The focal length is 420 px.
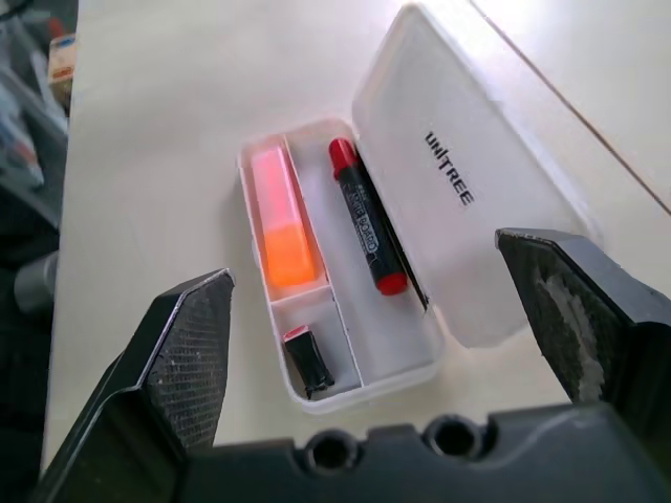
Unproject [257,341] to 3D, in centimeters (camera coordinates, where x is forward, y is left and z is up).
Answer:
(23.5, 4.0, -5.1)

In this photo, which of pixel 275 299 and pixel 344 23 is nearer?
pixel 275 299

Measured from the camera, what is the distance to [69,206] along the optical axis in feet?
0.963

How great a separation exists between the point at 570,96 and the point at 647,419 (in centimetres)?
34.3

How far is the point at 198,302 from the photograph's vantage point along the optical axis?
84 mm

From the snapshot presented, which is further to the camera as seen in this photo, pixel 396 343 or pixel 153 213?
pixel 153 213

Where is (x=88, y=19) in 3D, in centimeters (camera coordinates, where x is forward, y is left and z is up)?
(41.4, 24.3, 23.5)

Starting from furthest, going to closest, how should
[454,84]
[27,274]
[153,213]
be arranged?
[27,274] > [153,213] > [454,84]

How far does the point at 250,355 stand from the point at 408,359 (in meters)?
0.087

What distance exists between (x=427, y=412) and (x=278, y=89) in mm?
272

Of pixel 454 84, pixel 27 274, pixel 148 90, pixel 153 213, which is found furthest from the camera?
pixel 27 274

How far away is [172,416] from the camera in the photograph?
0.220 feet

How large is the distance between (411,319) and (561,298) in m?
0.162

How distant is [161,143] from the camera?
320 mm

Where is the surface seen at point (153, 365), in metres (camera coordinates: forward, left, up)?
(0.065, 0.027, -0.018)

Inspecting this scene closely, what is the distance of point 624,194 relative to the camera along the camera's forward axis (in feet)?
0.919

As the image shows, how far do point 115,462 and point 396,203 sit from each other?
8.64 inches

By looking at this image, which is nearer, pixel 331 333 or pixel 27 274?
pixel 331 333

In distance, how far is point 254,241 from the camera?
0.266 metres

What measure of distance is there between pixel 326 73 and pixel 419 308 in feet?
0.734

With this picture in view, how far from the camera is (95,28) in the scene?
0.406m

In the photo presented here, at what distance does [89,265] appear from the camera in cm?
26.8

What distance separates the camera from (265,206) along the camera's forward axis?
0.870 feet
